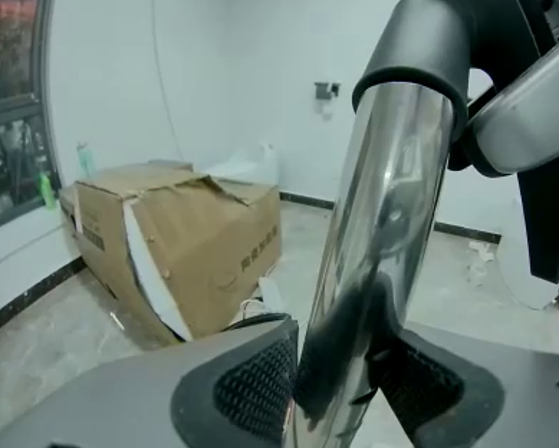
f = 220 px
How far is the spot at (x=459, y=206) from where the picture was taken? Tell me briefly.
The z-distance from the camera to the spot at (x=459, y=206) is 1.36 metres.

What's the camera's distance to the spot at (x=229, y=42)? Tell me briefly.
The spot at (x=229, y=42) is at a depth of 1.70 metres.

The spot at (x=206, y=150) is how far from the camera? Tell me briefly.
Along the camera's viewing axis, the spot at (x=206, y=150) is 1.95 metres out.

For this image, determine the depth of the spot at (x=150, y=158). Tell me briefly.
The spot at (x=150, y=158) is at a depth of 1.57 metres.

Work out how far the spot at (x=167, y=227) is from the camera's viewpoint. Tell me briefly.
From the lens, the spot at (x=167, y=227) is about 0.65 metres away.

